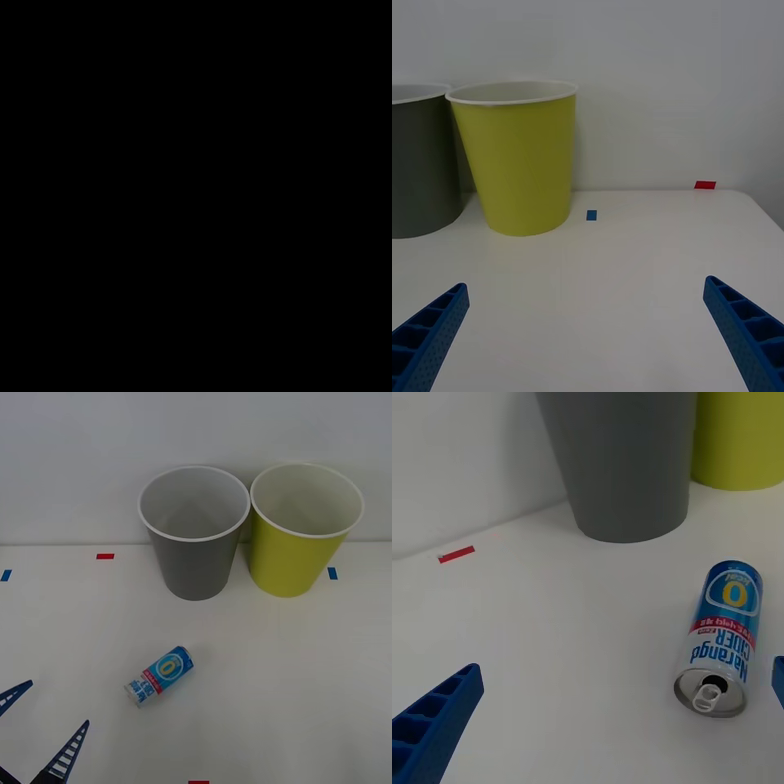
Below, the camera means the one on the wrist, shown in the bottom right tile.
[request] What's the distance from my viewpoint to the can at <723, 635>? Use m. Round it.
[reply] about 0.28 m
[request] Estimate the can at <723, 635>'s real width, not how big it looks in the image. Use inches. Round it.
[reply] about 2 in
